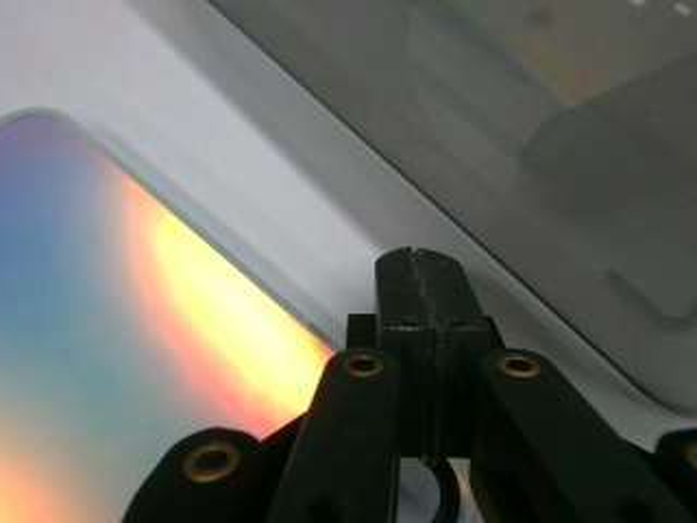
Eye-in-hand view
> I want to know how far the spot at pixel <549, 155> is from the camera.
about 13 cm
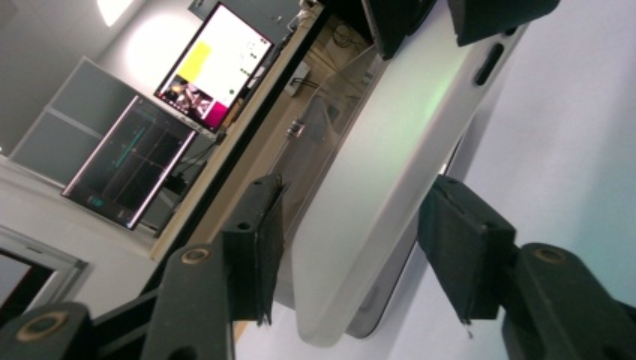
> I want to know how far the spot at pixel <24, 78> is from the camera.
about 266 cm
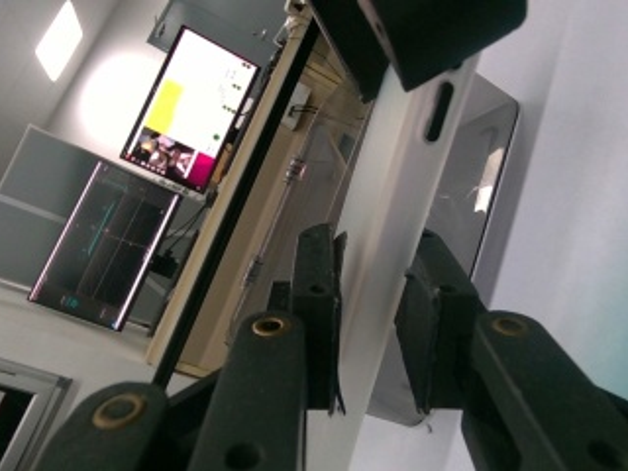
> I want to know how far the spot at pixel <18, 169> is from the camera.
about 184 cm
